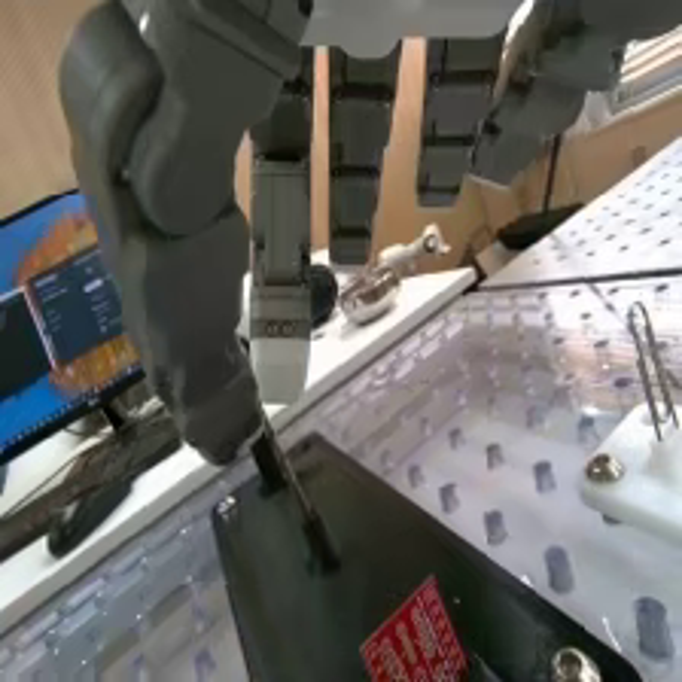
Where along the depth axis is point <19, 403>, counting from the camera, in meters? About 0.803 meters.
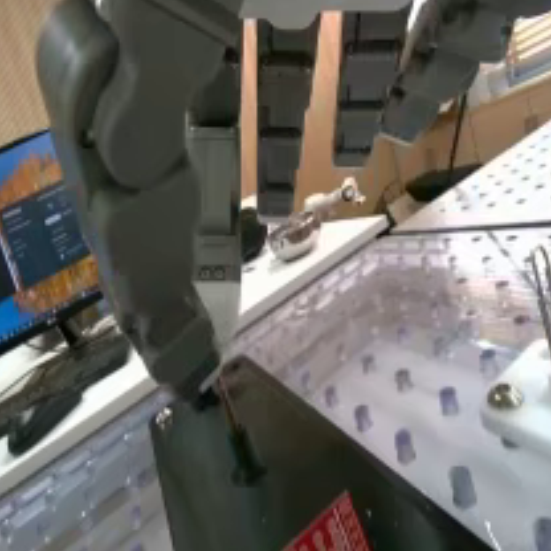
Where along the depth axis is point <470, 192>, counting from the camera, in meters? About 0.358 meters.
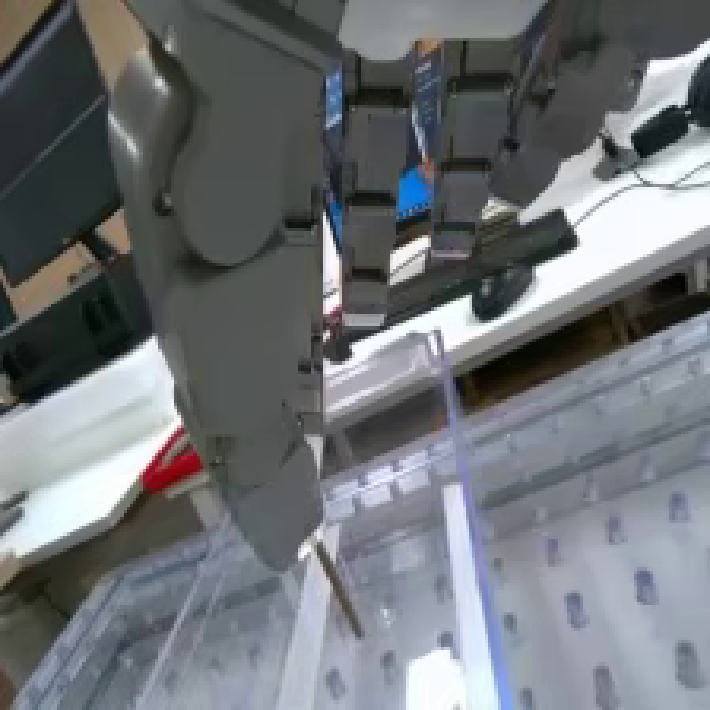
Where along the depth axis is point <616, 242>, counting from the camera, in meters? About 0.591 meters.
